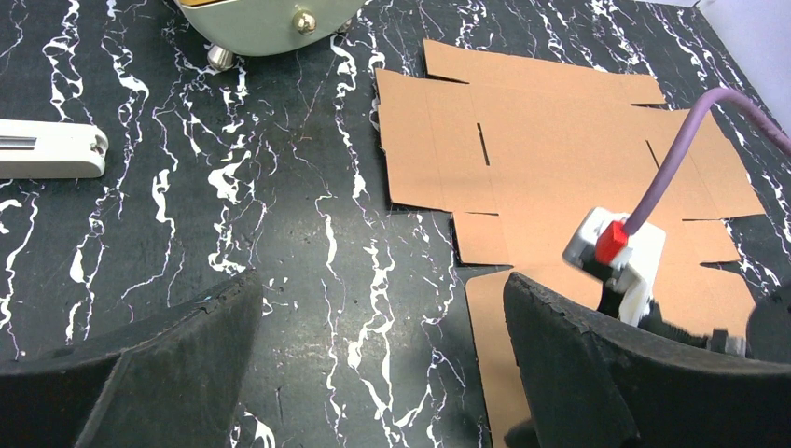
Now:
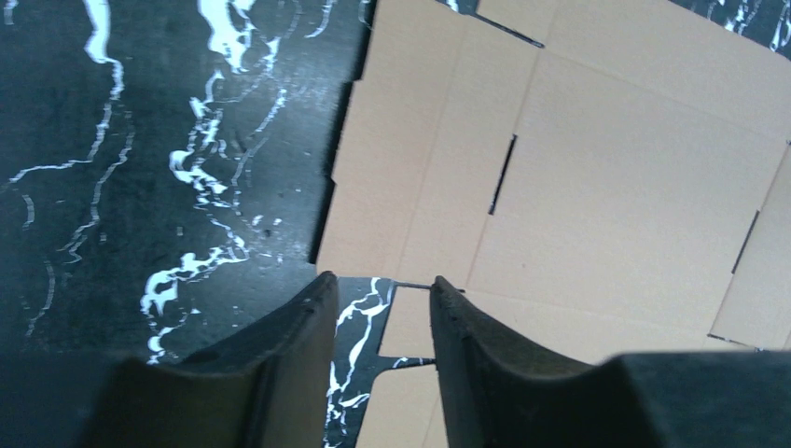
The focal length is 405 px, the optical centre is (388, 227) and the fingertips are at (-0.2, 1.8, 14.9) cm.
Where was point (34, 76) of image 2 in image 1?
[131, 239]
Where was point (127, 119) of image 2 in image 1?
[180, 245]
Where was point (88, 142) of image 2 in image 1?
[161, 264]
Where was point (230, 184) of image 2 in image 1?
[247, 264]
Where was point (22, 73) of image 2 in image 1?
[125, 239]
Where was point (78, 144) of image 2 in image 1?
[155, 266]
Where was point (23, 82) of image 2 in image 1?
[126, 243]
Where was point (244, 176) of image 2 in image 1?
[255, 257]
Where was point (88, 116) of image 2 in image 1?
[159, 250]
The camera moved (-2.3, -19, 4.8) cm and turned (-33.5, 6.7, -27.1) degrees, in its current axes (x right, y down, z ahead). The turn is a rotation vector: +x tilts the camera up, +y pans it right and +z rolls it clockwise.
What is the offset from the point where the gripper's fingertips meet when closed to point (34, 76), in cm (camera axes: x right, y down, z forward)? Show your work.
Same point in image 1: (131, 239)
Lens distortion: small
Corrected for the turn = (131, 239) rotated by (33.5, -6.7, 27.1) degrees = (67, -231)
Shift in y = -231 − 76 = -307 px
Pixels from centre = -231 − 227 = -458 px
Depth = (focal length × move down − pixels from centre × move ahead) ÷ shift = (405 × (-19) − (-458) × 4.8) ÷ (-307) = (-7695 − (-2198.4)) ÷ (-307) = -5496.6 ÷ (-307) = 17.9 cm
Right of the camera ≈ -15.9 cm
Down from the camera ≈ -6.8 cm
Offset = (right, down, depth) − fingertips = (-15.9, -6.8, 17.9) − (-0.2, 1.8, 14.9) = (-15.7, -8.6, 3.0) cm
If I closed now, would that point be between the fingertips? no
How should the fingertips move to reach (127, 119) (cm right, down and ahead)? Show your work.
Same point in image 1: (180, 245)
Lens distortion: small
Corrected for the turn = (180, 245) rotated by (33.5, -6.7, 27.1) degrees = (139, -176)
Shift in y = -176 − 119 = -295 px
Pixels from centre = -176 − 227 = -403 px
Depth = (focal length × move down − pixels from centre × move ahead) ÷ shift = (405 × (-19) − (-403) × 4.8) ÷ (-295) = (-7695 − (-1934.4)) ÷ (-295) = -5760.6 ÷ (-295) = 19.5 cm
Right of the camera ≈ -12.7 cm
Down from the camera ≈ -5.3 cm
Offset = (right, down, depth) − fingertips = (-12.7, -5.3, 19.5) − (-0.2, 1.8, 14.9) = (-12.5, -7.1, 4.6) cm
If I closed now, would that point be between the fingertips? no
